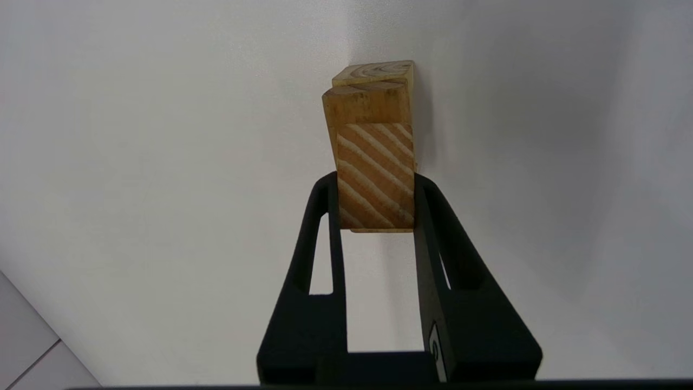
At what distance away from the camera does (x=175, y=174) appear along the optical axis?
8.53 inches

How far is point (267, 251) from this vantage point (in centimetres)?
23.2

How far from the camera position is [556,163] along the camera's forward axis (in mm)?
158

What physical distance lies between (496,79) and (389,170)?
0.070 meters

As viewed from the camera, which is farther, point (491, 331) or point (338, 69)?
point (338, 69)

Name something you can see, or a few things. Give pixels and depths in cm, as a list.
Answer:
- triangular building blocks [375,176]: 11.7 cm
- rectangular building blocks [365,106]: 11.5 cm

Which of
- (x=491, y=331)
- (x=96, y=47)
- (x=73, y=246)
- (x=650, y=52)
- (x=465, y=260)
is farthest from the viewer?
(x=73, y=246)

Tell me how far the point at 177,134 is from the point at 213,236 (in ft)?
0.242

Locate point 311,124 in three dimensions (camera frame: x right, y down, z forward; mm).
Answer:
(-20, -38, 177)

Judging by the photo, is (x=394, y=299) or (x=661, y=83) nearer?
(x=661, y=83)

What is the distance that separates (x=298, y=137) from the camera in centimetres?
18.3

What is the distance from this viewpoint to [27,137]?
23.1cm

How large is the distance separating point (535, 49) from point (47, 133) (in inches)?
11.20

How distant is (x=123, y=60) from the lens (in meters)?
0.184

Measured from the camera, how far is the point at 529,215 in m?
0.174

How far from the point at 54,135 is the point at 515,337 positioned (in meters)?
0.281

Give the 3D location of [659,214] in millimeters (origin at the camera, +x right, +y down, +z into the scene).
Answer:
(142, 7, 159)

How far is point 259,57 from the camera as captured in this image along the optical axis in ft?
0.542
